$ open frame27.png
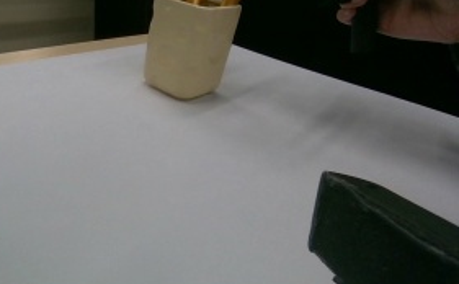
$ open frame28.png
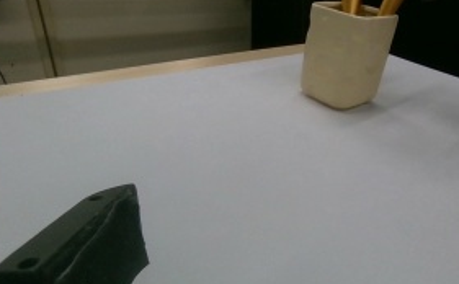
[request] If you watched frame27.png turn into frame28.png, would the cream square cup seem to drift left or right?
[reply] right
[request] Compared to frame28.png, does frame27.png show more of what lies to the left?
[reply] no
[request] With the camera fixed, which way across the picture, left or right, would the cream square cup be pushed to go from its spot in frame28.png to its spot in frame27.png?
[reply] left
